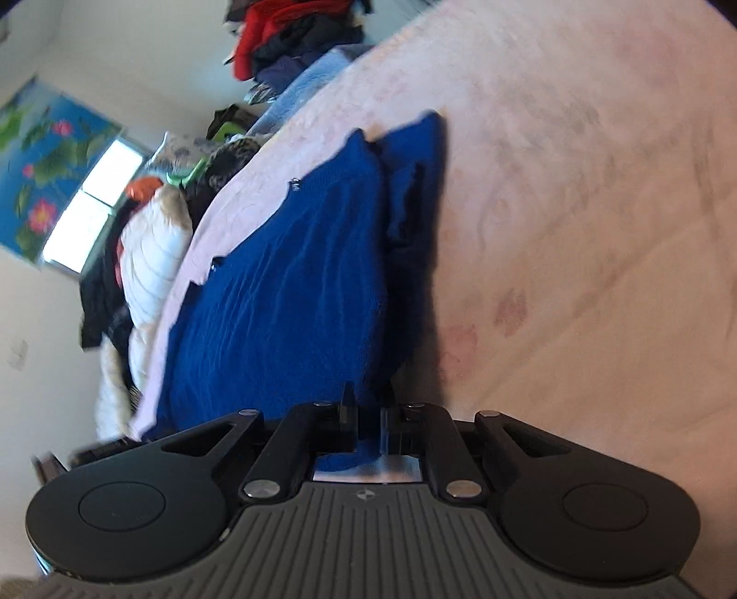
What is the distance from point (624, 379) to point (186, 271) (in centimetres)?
67.6

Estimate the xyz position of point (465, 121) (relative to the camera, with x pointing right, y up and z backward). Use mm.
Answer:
(67, 125, -200)

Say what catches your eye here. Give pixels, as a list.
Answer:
- blue flower poster (41, 156)
- window (96, 202)

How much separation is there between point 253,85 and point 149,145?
2.877ft

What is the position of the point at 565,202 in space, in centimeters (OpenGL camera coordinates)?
(9.0, 4.8, -12.9)

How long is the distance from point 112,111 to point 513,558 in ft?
9.64

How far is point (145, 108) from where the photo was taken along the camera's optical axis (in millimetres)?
1919

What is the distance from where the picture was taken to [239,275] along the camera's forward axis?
0.33m

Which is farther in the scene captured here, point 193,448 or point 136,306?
point 136,306

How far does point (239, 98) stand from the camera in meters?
2.10

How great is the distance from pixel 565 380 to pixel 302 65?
153.7 cm

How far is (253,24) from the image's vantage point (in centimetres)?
104.3

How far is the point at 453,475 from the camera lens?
61 mm

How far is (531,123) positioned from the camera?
0.516ft

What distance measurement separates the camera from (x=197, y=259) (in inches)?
21.95

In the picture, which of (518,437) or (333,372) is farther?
(333,372)

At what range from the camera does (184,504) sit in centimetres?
4.8

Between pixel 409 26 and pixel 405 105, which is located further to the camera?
pixel 409 26
